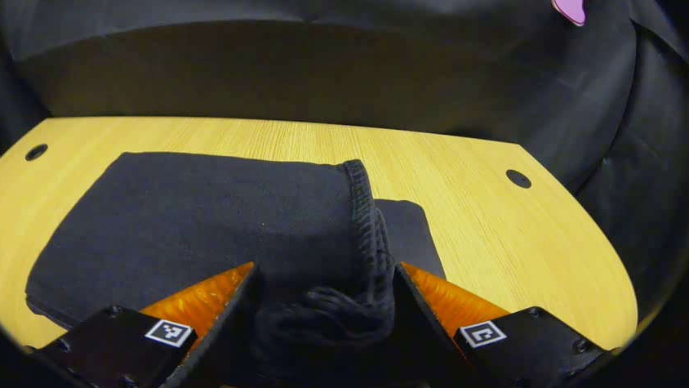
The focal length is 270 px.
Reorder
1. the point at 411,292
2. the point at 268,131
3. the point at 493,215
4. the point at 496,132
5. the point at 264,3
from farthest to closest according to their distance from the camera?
the point at 496,132 > the point at 268,131 > the point at 493,215 > the point at 264,3 > the point at 411,292

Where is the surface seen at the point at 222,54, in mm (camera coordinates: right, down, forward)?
(-163, -208, 273)

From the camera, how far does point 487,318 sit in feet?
0.274

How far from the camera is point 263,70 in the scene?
30.8 centimetres

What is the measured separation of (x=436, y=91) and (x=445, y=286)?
36.0 cm

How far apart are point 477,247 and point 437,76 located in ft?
0.927

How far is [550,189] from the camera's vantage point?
378 mm

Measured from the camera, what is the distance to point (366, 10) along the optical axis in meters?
0.252

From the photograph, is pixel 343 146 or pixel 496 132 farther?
pixel 496 132

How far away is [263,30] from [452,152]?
35.6 centimetres

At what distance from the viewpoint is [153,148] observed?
298mm

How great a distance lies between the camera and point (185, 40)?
24.1cm

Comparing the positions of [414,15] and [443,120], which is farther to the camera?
[443,120]

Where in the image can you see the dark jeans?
[196, 229]

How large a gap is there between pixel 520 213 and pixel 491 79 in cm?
25.7

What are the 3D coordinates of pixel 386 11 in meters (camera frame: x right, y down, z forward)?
(0.058, -0.264, 0.255)

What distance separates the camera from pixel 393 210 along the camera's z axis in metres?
0.266

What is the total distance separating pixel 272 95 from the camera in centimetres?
34.9
